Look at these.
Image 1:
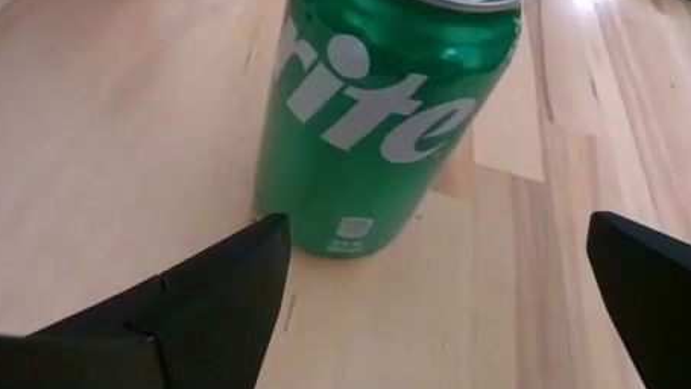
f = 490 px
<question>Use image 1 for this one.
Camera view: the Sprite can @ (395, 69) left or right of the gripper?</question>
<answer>Left</answer>
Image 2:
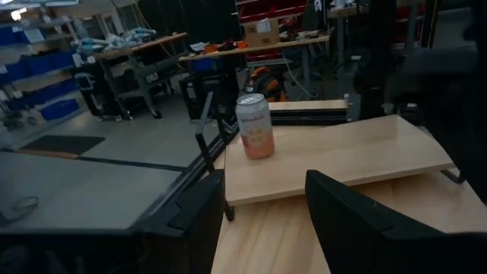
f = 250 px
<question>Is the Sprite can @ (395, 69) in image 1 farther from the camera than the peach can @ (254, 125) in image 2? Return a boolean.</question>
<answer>False</answer>
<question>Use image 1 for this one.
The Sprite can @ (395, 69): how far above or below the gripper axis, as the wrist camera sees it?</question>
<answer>Up by 0.032 meters</answer>
